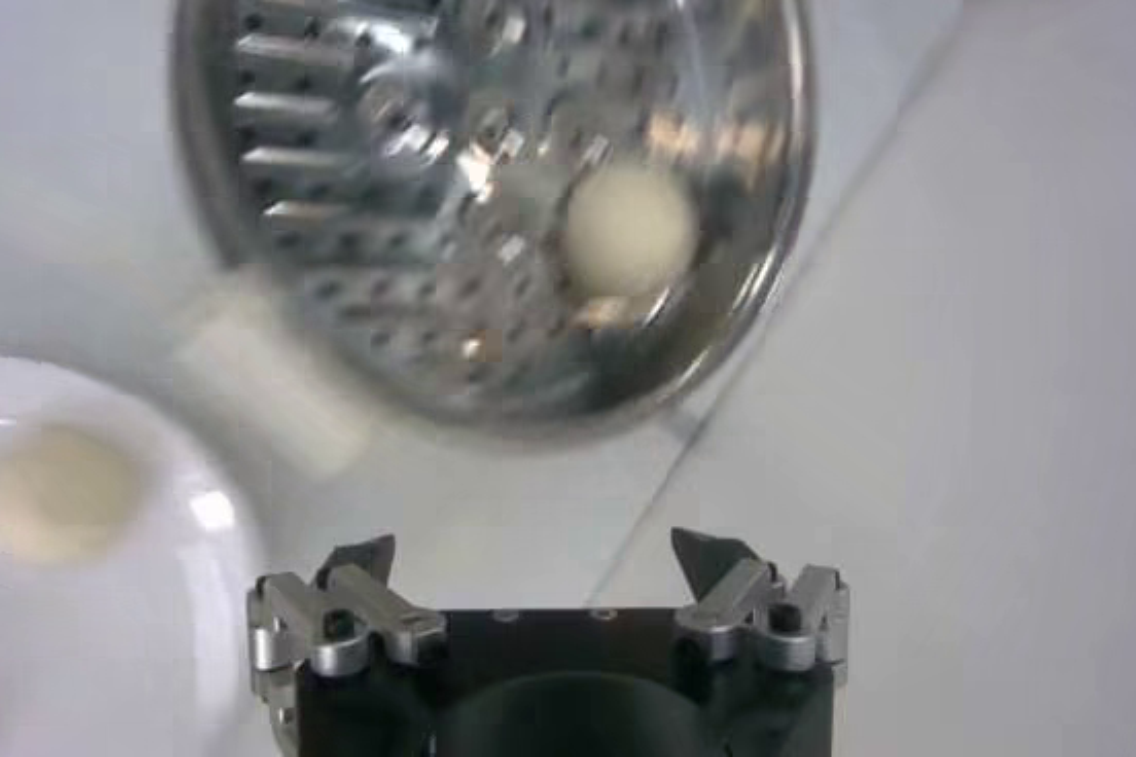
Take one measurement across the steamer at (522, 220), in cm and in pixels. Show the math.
True size ≈ 28.1 cm
Edges: (202, 220), (799, 220)
Size in pixels = 799 - 202 = 597 px
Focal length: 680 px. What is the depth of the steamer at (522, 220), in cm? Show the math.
Distance from the camera = focal length * true size / size in pixels = 680 * 28.1 / 597 = 32.0 cm
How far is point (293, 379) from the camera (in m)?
0.268
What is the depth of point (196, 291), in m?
0.427
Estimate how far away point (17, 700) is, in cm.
40.5
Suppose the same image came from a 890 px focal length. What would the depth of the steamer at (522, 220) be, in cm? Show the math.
Distance from the camera = focal length * true size / size in pixels = 890 * 28.1 / 597 = 41.9 cm
